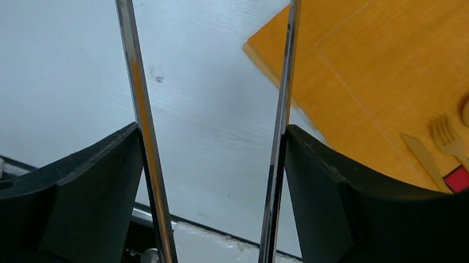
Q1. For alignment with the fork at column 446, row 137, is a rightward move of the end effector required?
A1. Yes

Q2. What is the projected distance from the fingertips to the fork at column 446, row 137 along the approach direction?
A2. 8.1 cm

